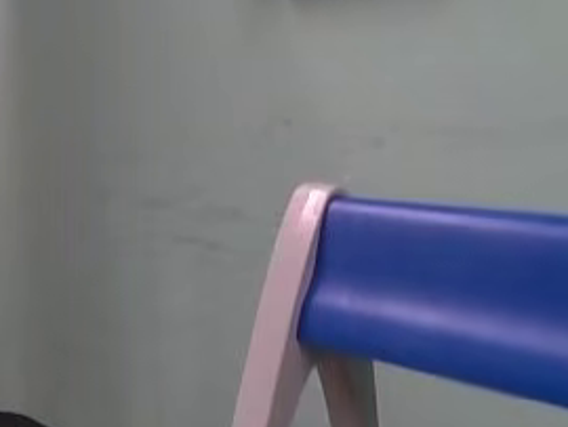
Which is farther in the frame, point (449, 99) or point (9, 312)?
point (9, 312)

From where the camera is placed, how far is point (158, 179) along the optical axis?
3.615 feet

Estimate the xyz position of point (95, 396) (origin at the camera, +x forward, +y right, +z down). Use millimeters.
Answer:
(1260, -293, 286)

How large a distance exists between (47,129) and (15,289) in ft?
1.020

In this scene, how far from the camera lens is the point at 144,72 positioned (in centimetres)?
110.7

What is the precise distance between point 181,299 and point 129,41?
0.360 meters

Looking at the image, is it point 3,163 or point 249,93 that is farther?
point 3,163

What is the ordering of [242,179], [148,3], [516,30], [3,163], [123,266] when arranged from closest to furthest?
[516,30] < [242,179] < [148,3] < [123,266] < [3,163]

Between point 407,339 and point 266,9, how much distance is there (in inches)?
26.04

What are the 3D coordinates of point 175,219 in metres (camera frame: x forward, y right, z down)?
(1.082, -0.143, 0.008)

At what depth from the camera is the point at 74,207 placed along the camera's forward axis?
125.7cm

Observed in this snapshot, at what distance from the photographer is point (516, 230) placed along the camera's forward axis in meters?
0.325

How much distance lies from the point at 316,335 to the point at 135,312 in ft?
2.706

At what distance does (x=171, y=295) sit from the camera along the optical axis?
110.2cm

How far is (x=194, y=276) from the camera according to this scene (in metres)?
1.062

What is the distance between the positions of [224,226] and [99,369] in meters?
0.381

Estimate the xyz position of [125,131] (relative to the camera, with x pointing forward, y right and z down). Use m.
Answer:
(1.149, -0.223, -0.115)

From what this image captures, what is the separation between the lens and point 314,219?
380mm

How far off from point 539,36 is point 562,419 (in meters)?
0.321

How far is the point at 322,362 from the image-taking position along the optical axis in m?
0.407

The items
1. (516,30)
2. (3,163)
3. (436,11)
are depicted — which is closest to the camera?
(516,30)

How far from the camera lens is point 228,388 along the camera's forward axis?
3.395 feet

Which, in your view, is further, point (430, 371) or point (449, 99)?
point (449, 99)
